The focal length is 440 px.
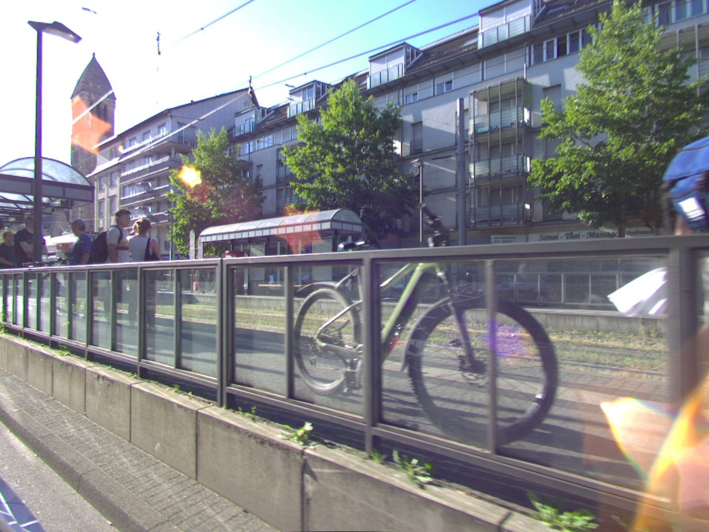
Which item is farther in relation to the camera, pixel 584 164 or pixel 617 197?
pixel 617 197

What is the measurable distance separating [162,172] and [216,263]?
4987cm

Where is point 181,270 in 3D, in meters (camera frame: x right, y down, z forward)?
(-1.28, 0.03, 3.22)

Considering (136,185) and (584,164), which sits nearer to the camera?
(584,164)

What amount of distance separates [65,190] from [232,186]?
30686 mm

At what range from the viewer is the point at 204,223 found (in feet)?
121

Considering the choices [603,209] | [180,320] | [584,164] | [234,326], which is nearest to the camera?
[234,326]

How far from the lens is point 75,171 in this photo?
9211mm

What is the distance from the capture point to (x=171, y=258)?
10.8 ft

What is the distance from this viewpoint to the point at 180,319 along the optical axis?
1123cm

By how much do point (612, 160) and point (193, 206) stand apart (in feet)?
105

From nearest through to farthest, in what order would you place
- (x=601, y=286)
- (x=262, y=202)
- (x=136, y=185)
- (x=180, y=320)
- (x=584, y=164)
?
(x=180, y=320) < (x=584, y=164) < (x=601, y=286) < (x=262, y=202) < (x=136, y=185)

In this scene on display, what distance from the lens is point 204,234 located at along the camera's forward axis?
118ft

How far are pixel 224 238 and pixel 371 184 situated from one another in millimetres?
13852

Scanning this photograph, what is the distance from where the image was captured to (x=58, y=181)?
8859 mm

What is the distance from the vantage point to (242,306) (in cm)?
1685

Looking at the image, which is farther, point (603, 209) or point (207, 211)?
point (207, 211)

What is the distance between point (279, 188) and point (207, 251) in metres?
39.7

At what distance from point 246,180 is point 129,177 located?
22932 mm

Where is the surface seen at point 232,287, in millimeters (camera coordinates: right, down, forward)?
(-5685, 965, 20479)

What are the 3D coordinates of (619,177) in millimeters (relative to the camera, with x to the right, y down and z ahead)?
(11897, -3855, 20170)

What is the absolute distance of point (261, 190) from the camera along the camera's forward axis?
142ft

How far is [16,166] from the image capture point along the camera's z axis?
934cm
